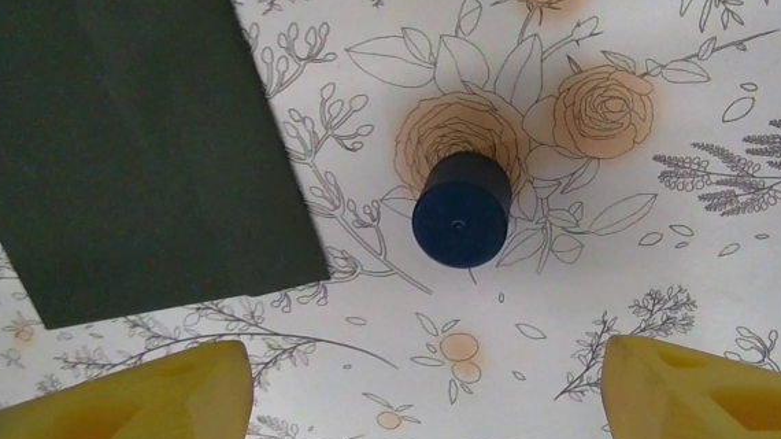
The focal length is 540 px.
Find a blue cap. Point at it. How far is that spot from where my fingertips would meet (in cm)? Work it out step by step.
Where the fingertips would meet: at (427, 365), depth ≈ 9.3 cm
Blue cap: at (461, 210), depth ≈ 13.5 cm
Ahead = object depth - fingertip depth = 13.5 - 9.3 = 4.2 cm
Right of the fingertips ≈ 0.9 cm
Down from the fingertips ≈ -2.3 cm
Straight-line distance = sqrt(ahead^2 + right^2 + down^2) = sqrt(4.2^2 + 0.9^2 + (-2.3)^2) = 4.9 cm
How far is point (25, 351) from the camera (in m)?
0.216
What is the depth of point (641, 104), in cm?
14.3
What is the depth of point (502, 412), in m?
0.181
